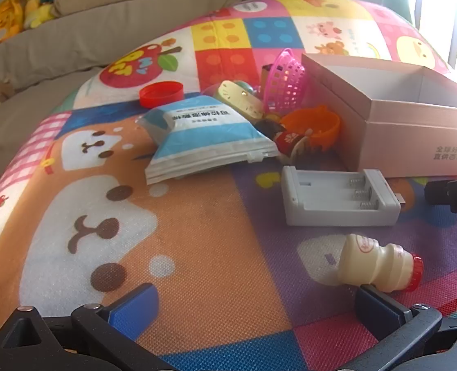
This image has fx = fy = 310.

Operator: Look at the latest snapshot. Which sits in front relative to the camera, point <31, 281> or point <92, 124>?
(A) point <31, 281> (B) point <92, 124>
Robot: (A) point <31, 281>
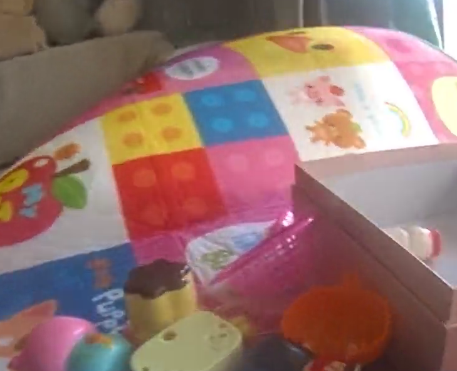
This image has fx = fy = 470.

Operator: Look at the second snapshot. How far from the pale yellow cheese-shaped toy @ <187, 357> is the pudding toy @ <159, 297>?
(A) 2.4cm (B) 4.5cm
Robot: (B) 4.5cm
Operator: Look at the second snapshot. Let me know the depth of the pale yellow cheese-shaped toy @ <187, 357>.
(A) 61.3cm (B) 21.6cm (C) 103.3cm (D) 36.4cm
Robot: (B) 21.6cm
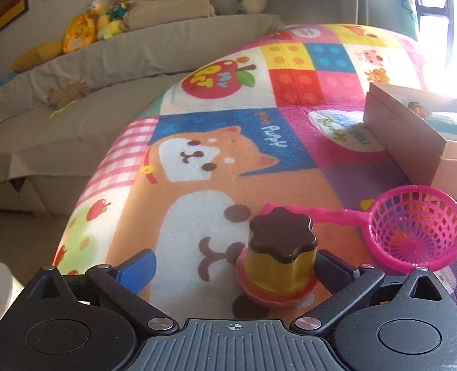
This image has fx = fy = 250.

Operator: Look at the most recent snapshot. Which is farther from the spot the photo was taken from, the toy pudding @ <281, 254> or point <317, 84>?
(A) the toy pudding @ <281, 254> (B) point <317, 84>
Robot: (B) point <317, 84>
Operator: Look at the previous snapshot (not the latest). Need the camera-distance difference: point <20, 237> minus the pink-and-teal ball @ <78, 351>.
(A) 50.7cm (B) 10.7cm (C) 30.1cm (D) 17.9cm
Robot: (D) 17.9cm
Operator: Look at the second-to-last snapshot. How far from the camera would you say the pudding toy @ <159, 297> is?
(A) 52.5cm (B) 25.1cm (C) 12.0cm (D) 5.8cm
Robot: (B) 25.1cm
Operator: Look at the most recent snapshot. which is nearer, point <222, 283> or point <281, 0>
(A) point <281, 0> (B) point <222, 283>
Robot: (B) point <222, 283>
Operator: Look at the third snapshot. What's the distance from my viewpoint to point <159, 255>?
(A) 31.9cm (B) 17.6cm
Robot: (B) 17.6cm
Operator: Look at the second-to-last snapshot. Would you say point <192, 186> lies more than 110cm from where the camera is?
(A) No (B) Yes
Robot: (A) No
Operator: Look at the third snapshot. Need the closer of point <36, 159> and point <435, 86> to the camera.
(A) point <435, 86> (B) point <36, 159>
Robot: (A) point <435, 86>
